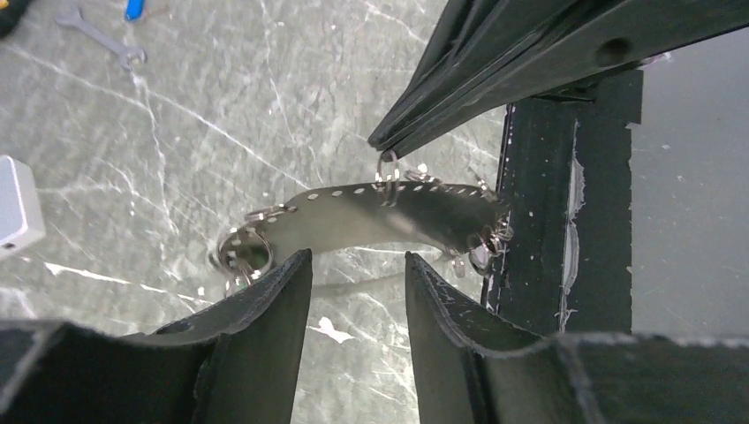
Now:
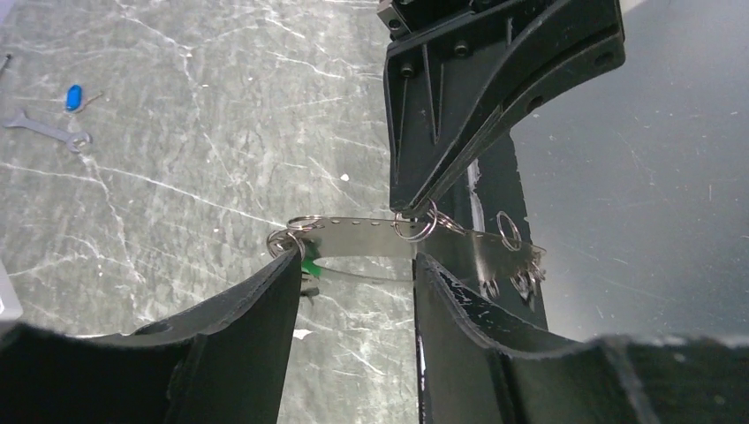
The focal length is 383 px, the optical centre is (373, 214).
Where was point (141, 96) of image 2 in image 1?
[208, 21]
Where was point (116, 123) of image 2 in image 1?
[175, 45]
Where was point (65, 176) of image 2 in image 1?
[112, 93]
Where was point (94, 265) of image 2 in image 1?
[126, 201]
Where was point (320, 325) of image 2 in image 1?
[363, 332]
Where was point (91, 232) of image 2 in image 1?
[129, 164]
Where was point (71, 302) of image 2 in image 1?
[97, 236]
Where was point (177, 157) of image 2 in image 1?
[236, 100]
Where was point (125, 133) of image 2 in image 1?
[184, 60]
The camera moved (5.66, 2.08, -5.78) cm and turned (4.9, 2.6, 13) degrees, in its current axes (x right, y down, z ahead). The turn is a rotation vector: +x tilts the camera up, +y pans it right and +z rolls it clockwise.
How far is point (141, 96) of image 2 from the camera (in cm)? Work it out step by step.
Match in image 1: (208, 21)
Lens distortion: small
With the camera's turn undone = (208, 21) rotated by (-4.9, -2.6, -13) degrees = (158, 99)
Disparity in x = 158 − 141 = 17 px
Pixels from centre = 158 − 373 = -215 px
Depth = (focal length × move right − pixels from centre × move ahead) / disparity = (383 × 5.66 − (-215) × (-5.78)) / 17 = (2167.78 − 1242.7) / 17 = 925.08 / 17 = 54.4 cm
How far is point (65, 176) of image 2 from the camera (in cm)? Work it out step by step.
Match in image 1: (112, 93)
Lens distortion: small
With the camera's turn undone = (112, 93) rotated by (-4.9, -2.6, -13) degrees = (73, 189)
Disparity in y = 189 − 176 = 13 px
Pixels from centre = 189 − 214 = -25 px
Depth = (focal length × move down − pixels from centre × move ahead) / disparity = (383 × 2.08 − (-25) × (-5.78)) / 13 = (796.64 − 144.5) / 13 = 652.14 / 13 = 50.2 cm
